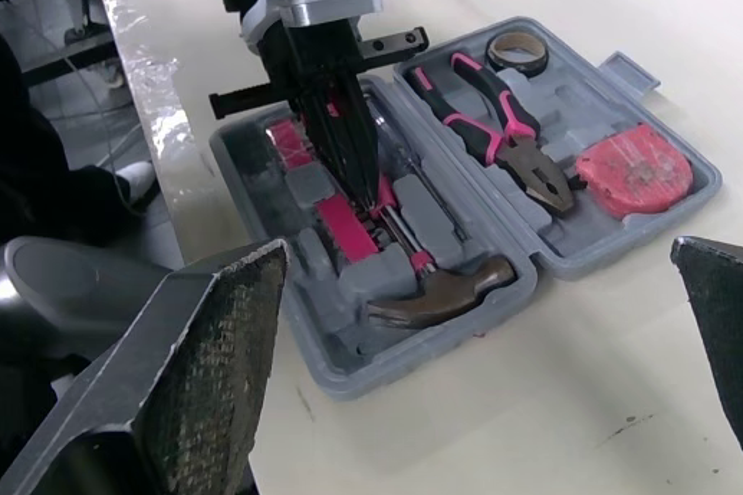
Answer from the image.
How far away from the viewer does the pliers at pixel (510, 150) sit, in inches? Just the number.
12.9

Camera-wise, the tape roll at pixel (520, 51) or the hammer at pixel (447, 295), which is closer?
hammer

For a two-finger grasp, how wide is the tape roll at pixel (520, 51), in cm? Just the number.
4.3

